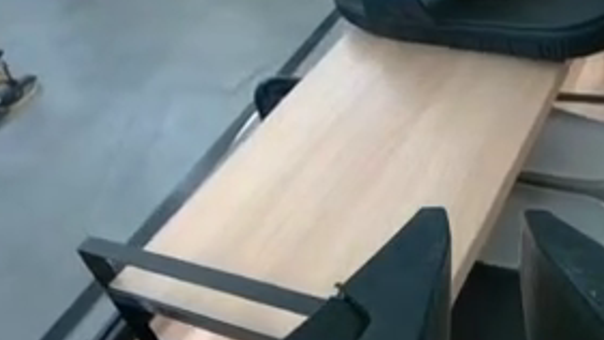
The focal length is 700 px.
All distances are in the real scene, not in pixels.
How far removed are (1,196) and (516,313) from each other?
260.3 centimetres

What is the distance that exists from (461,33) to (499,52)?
0.032 m

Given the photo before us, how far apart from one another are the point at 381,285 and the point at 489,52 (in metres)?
0.425

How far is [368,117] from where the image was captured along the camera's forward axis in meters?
0.467

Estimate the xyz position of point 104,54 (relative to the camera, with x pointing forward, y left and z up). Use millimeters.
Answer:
(3432, 908, 547)

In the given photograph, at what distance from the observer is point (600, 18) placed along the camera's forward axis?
0.428m

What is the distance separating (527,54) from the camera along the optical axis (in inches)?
17.78

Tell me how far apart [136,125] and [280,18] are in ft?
2.618

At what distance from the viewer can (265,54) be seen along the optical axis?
2.927 meters

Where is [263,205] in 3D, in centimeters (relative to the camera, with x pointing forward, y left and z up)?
(42.8, 2.1, -2.1)

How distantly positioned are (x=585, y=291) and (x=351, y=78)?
0.441 m

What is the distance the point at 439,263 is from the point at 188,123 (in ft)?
8.747

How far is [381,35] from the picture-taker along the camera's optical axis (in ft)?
1.769

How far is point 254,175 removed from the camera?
0.455 m

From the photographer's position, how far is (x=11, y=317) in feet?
7.256

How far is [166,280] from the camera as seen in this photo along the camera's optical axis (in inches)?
15.41

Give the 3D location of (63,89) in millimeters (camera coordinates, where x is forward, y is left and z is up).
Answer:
(3286, 1037, 366)

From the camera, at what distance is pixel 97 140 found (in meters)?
2.835
